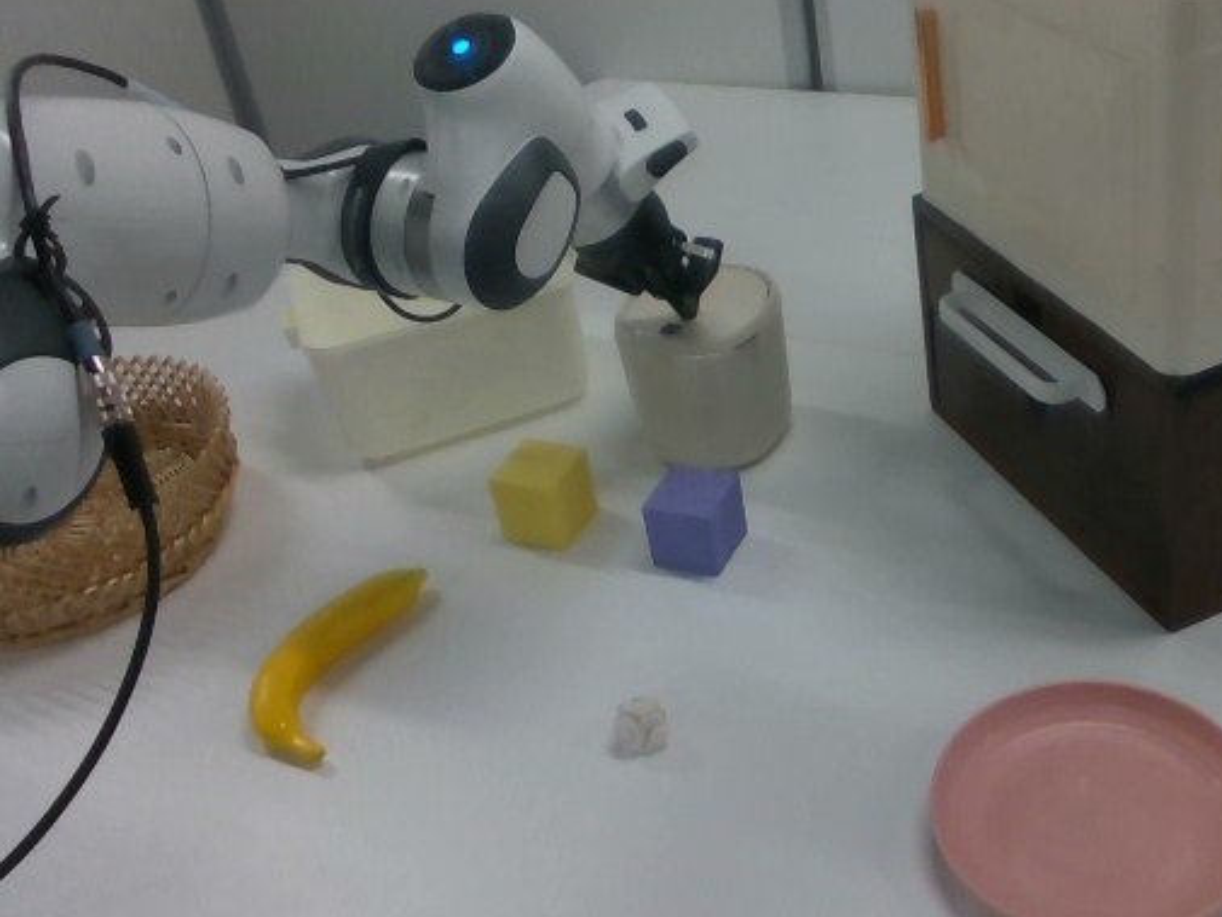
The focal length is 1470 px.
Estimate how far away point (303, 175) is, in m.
0.920
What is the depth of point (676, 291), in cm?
116.7
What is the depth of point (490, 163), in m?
0.909
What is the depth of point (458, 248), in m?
0.904
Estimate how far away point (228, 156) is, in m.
0.714
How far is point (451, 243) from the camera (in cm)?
90.4
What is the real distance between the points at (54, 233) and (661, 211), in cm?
51.2
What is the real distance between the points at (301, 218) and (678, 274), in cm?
33.8
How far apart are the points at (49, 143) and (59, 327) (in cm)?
9.8
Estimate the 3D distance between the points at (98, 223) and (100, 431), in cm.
10.3
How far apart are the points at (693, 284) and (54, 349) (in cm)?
60.9
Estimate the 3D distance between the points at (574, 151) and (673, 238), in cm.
15.4
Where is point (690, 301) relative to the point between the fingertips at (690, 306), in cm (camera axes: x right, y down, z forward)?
0.2, -0.2, -2.7
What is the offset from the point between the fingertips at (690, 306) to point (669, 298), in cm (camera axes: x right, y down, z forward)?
-1.6, -0.3, -3.4
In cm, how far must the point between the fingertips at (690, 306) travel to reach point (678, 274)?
5.1
